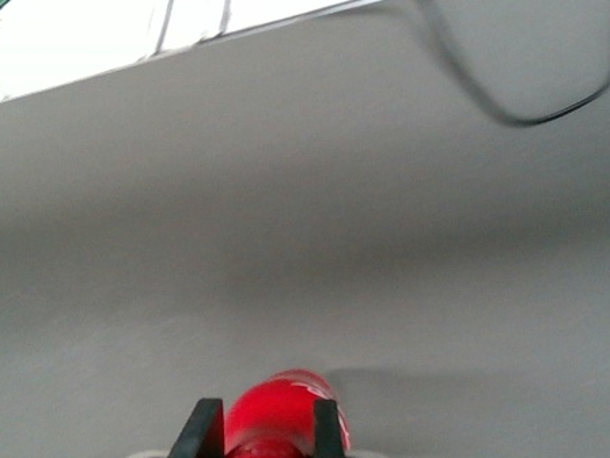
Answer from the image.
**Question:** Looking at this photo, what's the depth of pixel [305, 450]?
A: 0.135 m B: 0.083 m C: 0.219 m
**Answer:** A

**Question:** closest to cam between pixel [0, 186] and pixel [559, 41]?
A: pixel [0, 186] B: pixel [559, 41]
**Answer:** B

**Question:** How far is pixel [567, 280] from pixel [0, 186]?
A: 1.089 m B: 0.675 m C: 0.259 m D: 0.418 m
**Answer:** D

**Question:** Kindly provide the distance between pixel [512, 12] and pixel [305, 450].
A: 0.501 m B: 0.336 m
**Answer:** B

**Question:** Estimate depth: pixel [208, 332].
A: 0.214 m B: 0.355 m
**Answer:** B

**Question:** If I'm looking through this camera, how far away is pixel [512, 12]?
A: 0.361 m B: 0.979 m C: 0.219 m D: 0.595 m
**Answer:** A

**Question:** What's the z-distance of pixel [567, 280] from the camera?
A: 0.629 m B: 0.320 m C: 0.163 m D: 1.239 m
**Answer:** B

